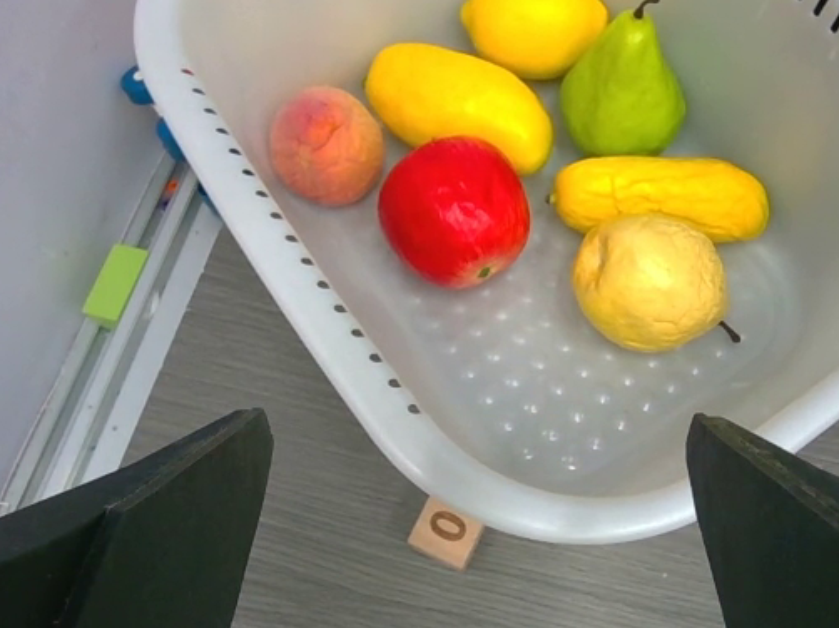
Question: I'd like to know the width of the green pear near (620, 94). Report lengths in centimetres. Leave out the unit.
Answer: 6.5

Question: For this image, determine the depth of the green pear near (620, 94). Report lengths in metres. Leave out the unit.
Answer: 0.396

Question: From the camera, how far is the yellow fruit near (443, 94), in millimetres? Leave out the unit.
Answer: 408

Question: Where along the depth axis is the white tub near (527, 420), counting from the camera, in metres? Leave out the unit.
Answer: 0.395

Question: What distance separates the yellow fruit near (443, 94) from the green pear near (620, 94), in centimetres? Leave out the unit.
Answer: 9.9

